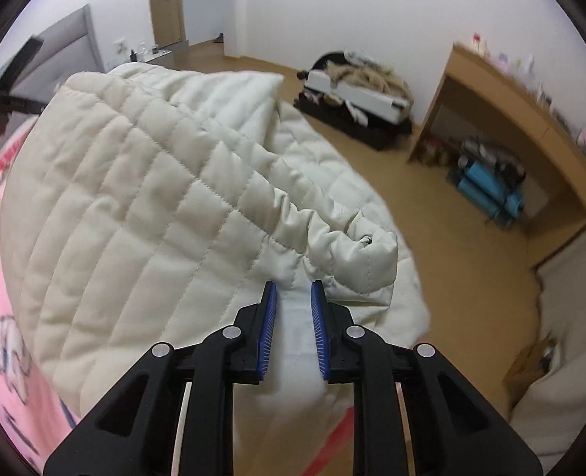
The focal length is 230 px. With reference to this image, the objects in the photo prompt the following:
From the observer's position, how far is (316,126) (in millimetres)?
1273

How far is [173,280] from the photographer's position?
115 mm

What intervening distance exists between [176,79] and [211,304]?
189mm

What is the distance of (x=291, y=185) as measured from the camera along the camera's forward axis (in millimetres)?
136

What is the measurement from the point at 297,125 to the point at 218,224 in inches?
4.44

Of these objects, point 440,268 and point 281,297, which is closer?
point 281,297

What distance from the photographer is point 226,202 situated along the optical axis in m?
0.122

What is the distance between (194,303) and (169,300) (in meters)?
0.015

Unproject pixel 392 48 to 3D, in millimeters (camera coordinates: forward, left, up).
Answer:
(1034, -645, 1221)

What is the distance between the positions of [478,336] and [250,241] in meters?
1.055

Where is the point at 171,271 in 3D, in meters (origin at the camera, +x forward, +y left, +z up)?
(0.116, 0.067, -0.019)

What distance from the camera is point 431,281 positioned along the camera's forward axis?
811 millimetres

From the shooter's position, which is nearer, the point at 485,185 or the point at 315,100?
the point at 485,185

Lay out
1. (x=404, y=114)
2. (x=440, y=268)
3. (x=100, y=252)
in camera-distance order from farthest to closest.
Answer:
(x=404, y=114) → (x=440, y=268) → (x=100, y=252)

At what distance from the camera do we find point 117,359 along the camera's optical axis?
9.7cm

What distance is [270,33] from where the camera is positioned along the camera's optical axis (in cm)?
154.2

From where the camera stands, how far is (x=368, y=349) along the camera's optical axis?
6.9cm

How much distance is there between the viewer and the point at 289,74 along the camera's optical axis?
67.28 inches

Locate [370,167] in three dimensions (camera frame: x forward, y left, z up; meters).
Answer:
(1.115, -0.396, 0.359)

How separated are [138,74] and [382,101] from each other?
3.858 feet

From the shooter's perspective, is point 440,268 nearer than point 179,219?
No

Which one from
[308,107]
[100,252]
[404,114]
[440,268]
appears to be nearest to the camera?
[100,252]

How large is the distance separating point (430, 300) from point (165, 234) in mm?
918
